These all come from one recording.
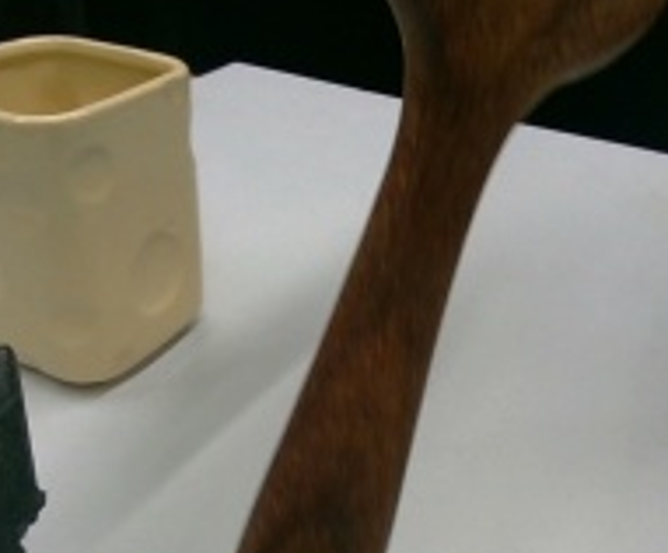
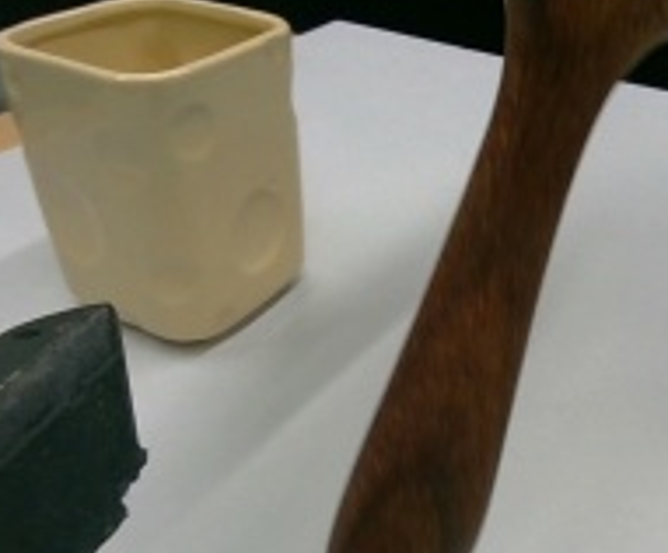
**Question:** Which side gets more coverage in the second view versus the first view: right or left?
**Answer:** Left.

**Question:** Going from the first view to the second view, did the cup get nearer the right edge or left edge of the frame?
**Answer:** Right edge.

